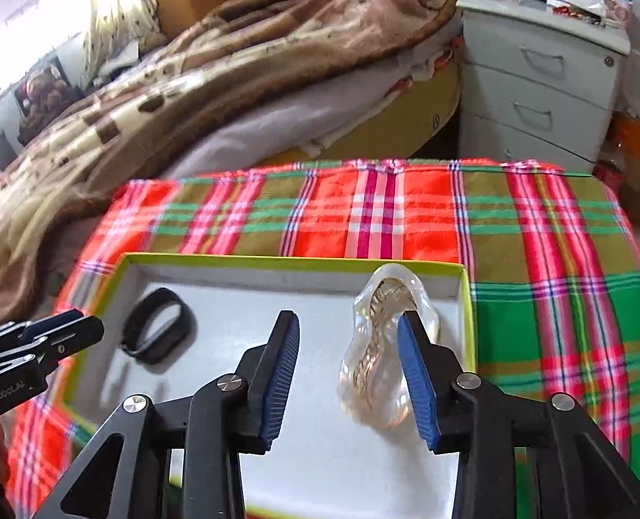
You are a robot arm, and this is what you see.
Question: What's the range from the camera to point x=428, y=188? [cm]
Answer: Estimated at 25.4 centimetres.

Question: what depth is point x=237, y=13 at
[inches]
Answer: Roughly 38.8 inches.

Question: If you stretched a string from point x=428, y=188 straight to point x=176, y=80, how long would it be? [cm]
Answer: It's about 81.7 centimetres.

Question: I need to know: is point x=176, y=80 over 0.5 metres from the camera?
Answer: Yes

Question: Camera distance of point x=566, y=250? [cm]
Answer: Roughly 19.1 centimetres from the viewpoint.

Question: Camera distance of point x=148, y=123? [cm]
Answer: The camera is 44.8 centimetres from point x=148, y=123.

